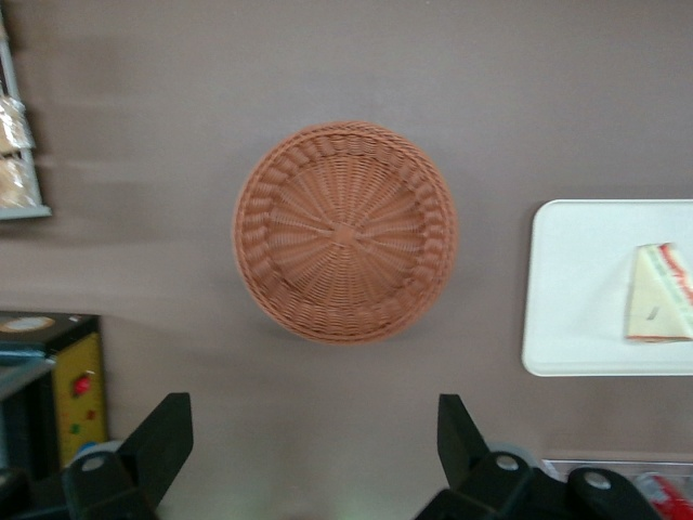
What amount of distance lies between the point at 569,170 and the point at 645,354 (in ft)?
1.018

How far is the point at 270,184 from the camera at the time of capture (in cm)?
55.8

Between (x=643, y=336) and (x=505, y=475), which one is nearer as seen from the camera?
(x=505, y=475)

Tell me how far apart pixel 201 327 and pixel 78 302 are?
0.187m

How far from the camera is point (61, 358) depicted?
54.2cm

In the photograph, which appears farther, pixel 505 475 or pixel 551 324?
pixel 551 324

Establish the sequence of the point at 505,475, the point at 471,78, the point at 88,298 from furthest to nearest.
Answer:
the point at 88,298, the point at 471,78, the point at 505,475

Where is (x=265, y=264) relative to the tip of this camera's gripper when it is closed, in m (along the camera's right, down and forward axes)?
(-0.105, -0.054, 0.424)

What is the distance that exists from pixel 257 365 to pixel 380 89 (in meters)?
0.439

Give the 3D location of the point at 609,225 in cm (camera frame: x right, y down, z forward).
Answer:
(37.4, -5.7, 60.1)

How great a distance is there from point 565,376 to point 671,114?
40.0 centimetres

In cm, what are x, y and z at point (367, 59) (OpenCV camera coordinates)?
(2.4, -27.6, 55.9)

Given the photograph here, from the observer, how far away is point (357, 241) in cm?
59.1

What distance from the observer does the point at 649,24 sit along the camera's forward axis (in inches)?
21.77

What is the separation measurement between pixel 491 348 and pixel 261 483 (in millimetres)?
428

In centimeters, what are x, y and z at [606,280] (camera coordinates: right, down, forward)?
(38.0, 2.1, 61.6)

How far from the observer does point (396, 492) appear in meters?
0.683

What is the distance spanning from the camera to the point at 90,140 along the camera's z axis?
580mm

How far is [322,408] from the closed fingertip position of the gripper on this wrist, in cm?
52.3

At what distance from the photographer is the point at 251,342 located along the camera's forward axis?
635 millimetres

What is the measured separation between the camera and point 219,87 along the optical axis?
1.859ft

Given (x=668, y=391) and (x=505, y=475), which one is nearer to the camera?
(x=505, y=475)

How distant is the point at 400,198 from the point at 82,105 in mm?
453

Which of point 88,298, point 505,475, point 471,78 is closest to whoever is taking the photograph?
point 505,475

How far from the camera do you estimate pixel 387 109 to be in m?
0.572

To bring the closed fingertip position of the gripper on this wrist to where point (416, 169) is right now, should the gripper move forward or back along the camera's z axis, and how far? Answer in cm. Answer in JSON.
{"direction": "forward", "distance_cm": 37.7}

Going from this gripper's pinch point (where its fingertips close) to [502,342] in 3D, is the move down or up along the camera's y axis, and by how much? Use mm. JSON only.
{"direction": "down", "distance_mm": 65}
